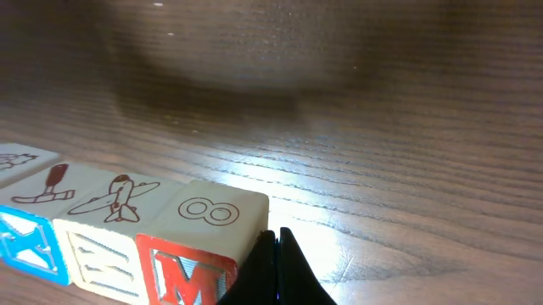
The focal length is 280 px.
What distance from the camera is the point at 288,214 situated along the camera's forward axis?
0.166 metres

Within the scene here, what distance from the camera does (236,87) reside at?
0.154m

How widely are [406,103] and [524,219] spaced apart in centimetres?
8.5

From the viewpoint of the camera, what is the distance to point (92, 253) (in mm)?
87

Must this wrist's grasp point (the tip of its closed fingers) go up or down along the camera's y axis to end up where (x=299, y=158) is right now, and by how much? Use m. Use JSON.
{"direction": "up", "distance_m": 0.031}

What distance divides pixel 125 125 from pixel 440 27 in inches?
7.19

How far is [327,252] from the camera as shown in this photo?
0.545ft

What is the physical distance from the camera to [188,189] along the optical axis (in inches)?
4.04

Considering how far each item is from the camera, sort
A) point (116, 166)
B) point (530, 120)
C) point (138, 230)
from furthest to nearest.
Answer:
point (116, 166)
point (530, 120)
point (138, 230)

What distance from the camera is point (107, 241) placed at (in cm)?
8.4

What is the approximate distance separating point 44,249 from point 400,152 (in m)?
0.159

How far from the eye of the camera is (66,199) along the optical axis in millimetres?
96

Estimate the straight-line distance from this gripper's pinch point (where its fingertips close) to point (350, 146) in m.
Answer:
0.079

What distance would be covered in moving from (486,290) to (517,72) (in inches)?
4.59

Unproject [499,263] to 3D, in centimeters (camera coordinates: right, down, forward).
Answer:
(12.4, 6.0, 14.7)

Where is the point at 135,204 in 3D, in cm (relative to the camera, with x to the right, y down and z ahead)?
(-4.6, 1.8, 9.4)

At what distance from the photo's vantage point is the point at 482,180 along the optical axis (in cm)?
13.9

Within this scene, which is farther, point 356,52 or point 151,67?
point 151,67

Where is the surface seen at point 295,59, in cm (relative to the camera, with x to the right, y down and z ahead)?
(1.4, -4.8, 14.5)

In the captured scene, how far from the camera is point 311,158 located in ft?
0.509

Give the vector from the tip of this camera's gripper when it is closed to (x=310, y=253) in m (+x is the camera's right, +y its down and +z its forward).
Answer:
(0.026, 0.028, 0.074)

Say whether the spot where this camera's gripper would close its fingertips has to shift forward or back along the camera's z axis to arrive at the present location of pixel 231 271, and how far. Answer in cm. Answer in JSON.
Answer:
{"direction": "back", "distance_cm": 1.8}

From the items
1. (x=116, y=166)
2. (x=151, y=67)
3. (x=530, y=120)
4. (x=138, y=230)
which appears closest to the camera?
(x=138, y=230)

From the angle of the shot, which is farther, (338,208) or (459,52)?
(338,208)

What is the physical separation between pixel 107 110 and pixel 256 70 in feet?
0.333

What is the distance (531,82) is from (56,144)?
27.7 centimetres

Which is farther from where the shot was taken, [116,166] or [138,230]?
[116,166]
